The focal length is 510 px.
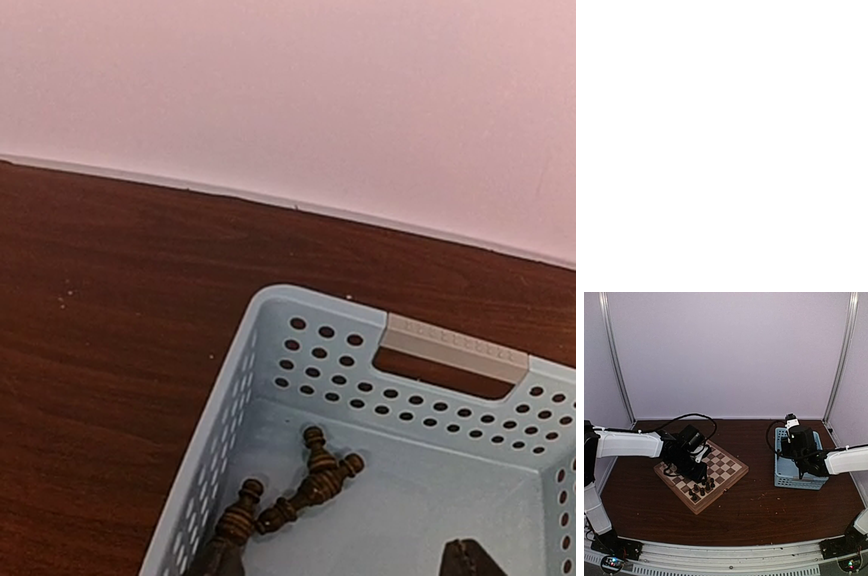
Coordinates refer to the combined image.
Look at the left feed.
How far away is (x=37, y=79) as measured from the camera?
1.333ft

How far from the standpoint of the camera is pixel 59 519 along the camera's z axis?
0.735 ft

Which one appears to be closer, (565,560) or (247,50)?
(565,560)

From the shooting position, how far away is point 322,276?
39.1cm

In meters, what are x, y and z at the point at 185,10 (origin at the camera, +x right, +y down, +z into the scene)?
(-0.086, -0.221, 0.365)

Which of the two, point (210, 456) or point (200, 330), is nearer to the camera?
point (210, 456)

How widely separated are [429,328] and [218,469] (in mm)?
123

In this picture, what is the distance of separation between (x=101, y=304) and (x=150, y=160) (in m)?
0.186

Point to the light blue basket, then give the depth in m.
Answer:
(298, 299), 0.246 m

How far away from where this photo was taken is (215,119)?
1.420 ft

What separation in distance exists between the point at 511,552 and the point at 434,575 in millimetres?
51

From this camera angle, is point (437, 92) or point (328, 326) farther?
point (437, 92)

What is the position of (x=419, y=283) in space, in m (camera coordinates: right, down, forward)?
(0.106, -0.004, 0.405)

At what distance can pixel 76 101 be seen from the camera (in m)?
0.422

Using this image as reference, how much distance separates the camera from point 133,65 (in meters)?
0.398

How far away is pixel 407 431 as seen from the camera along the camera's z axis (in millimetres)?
287

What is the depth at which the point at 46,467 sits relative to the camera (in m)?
0.242

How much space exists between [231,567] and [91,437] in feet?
0.659
